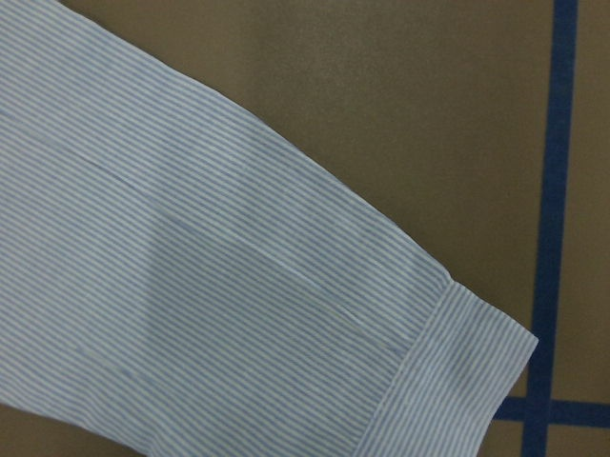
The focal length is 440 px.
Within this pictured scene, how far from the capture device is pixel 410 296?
0.179 meters

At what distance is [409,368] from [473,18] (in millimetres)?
145

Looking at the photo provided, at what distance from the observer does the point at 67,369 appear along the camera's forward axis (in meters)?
0.178

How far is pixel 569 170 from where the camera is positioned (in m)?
0.178

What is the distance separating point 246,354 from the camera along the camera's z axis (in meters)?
0.178

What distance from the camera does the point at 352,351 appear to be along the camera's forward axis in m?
0.177

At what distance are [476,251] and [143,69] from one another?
155 millimetres

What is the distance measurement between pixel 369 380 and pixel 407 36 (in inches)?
5.52

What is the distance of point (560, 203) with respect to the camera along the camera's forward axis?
0.178m

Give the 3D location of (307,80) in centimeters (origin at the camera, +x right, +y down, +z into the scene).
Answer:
(0.0, -6.0, 18.1)

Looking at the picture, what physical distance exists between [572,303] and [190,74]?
18.1 cm

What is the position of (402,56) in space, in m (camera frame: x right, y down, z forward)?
(0.039, -0.070, 0.180)

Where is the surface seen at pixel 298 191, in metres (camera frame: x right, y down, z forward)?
(-0.003, -0.014, 0.181)

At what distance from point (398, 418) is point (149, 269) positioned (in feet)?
0.380

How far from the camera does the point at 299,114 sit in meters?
0.181

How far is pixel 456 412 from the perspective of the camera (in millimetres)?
175

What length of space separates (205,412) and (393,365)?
0.252ft

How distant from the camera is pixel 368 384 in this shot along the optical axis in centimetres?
17.5
